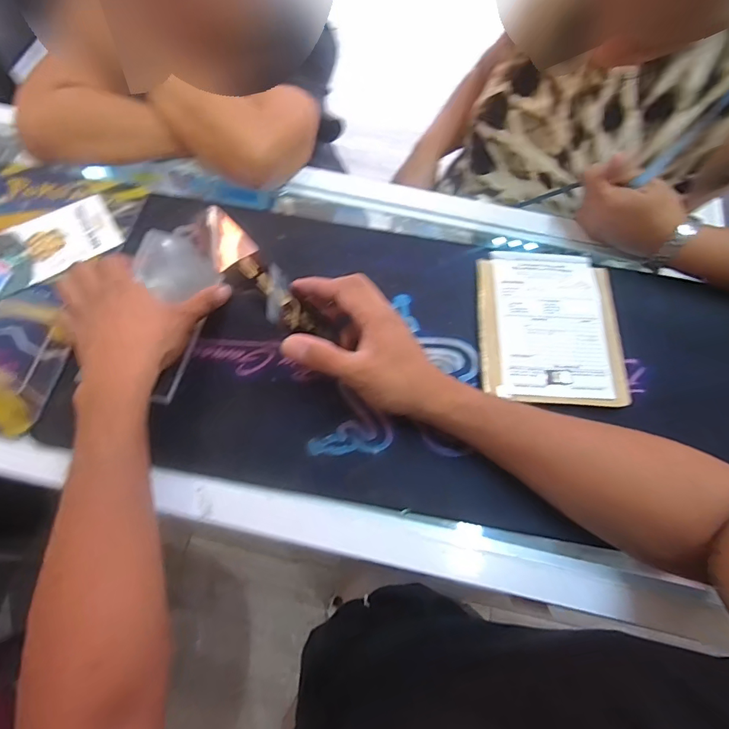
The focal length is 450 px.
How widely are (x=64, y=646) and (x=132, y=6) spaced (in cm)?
56.9

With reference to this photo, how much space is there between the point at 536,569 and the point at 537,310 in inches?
9.56

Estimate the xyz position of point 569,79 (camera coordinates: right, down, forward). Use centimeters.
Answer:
(25.6, -35.6, 56.3)

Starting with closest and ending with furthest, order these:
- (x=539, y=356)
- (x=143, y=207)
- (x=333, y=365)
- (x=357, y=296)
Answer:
1. (x=333, y=365)
2. (x=357, y=296)
3. (x=539, y=356)
4. (x=143, y=207)

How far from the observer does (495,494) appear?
400mm

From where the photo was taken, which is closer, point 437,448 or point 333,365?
point 333,365

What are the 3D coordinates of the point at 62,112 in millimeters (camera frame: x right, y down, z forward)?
(-329, -275, 492)

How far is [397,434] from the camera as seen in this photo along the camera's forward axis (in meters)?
0.420

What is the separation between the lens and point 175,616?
1227 millimetres

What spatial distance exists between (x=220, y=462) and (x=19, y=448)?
175 millimetres

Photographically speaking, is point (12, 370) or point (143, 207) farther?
point (143, 207)

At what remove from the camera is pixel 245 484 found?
0.401 m

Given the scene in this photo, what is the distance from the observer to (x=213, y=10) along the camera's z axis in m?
0.506

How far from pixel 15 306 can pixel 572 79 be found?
2.248 feet

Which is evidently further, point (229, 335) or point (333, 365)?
point (229, 335)

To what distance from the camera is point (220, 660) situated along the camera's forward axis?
123.9 cm

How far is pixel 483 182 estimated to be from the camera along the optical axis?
0.663 metres

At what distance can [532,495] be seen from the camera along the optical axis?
39.1 cm

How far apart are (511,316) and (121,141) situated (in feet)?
1.567

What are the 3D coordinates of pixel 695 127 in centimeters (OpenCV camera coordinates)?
(33.9, -24.2, 46.1)

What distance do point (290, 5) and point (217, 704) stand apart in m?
1.523

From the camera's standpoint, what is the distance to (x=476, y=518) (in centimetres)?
40.0

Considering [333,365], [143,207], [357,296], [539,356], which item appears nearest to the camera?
[333,365]
